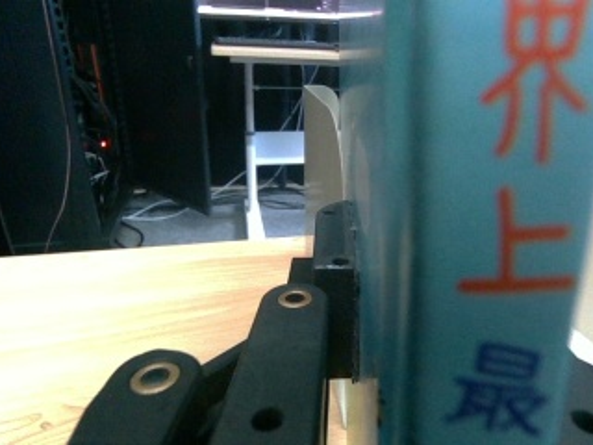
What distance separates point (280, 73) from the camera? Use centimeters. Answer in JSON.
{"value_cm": 191.6}
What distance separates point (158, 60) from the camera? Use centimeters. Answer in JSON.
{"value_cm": 154.0}
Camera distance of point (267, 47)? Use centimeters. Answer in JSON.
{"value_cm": 136.5}
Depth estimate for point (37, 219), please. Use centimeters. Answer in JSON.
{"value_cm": 125.8}
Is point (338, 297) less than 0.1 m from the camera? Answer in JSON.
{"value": true}
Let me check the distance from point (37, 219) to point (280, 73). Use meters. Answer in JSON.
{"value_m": 1.181}
